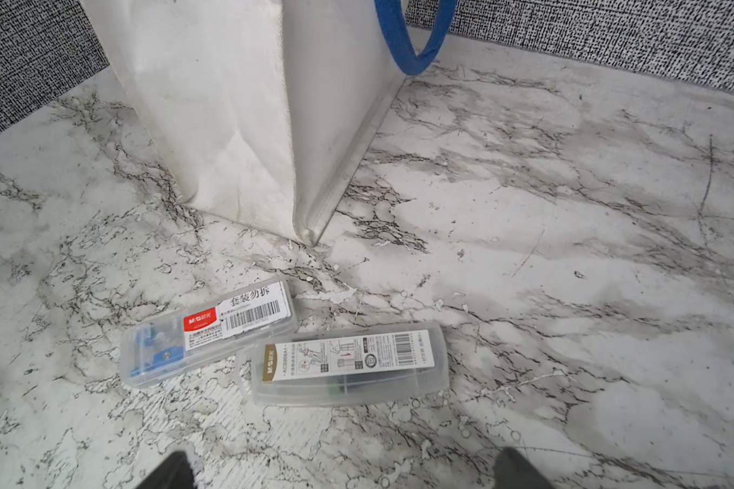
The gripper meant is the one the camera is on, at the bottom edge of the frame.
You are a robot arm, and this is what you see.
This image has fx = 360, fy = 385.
Prompt: How far forward along the gripper's axis does the bag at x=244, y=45 sit relative to the gripper's fingertips? Round it. Use a full sentence.
Response: Along the tool axis, the bag sits beyond the tool tip by 19 centimeters.

Prompt: gripper has to go left to reach the bag? Return a boolean.
Response: true

